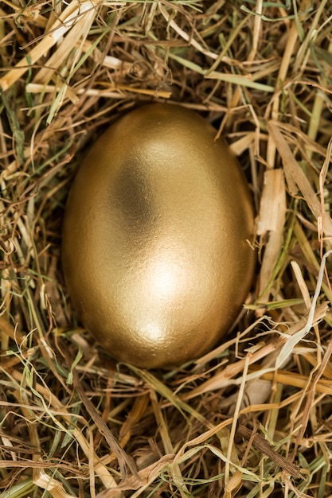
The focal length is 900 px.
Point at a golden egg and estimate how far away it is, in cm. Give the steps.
Pixel: (158, 237)
Edge pixels: (154, 366), (163, 106)
Span in the image = √((163 - 154)² + (366 - 106)²) = 260 px
Physical span ≈ 5.7 cm
Depth = focal length · physical span / span in the image = 900 · 5.7 / 260 = 19.7 cm
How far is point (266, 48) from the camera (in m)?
0.213
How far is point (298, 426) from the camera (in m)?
0.193
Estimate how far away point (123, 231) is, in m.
0.193
